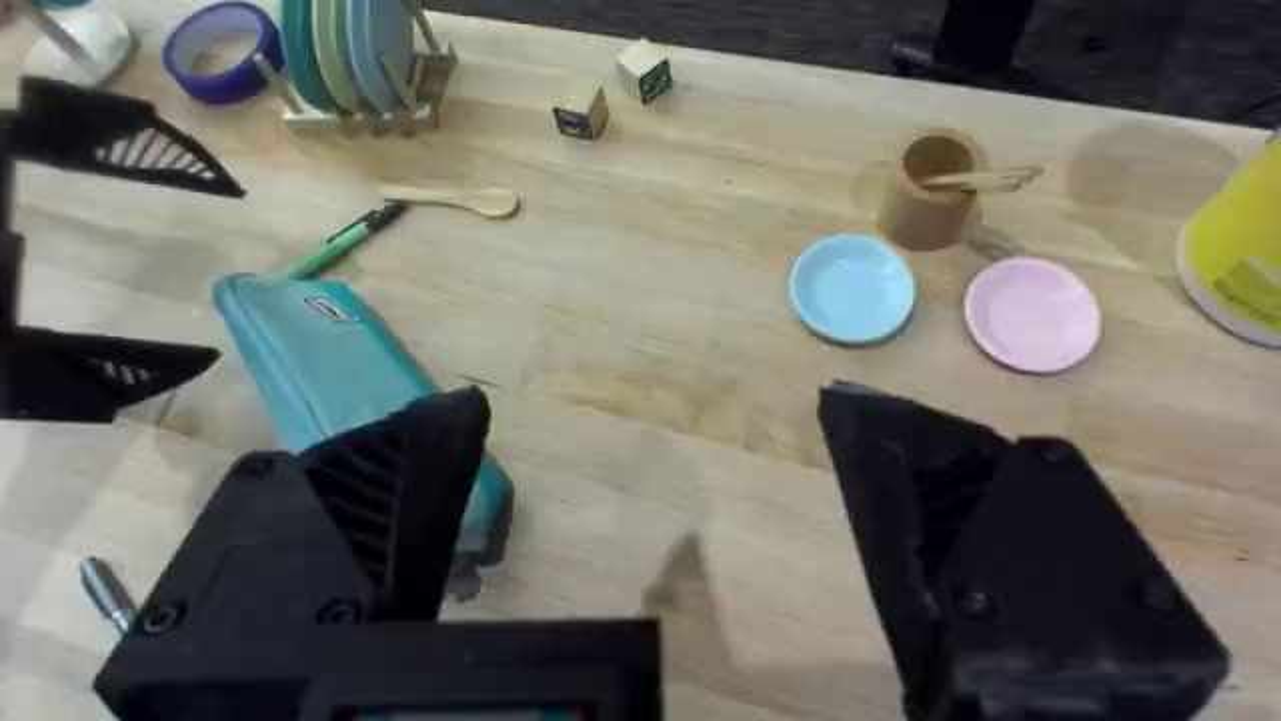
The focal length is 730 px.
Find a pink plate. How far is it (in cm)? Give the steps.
Location: (1031, 317)
Edge pixels: (963, 315), (1099, 315)
Size in the image = 1099 - 963 = 136 px
Real size ~ 8.0 cm
Depth = focal length * real size / size in the image = 730 * 8.0 / 136 = 42.9 cm
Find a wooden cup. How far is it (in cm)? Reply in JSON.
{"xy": [935, 185], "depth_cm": 45.7}
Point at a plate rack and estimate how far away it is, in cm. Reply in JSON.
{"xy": [369, 119], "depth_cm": 58.1}
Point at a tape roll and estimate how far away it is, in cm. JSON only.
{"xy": [217, 47], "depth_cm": 65.7}
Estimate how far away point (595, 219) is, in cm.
53.4
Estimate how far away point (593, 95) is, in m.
0.543
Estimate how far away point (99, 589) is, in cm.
45.2
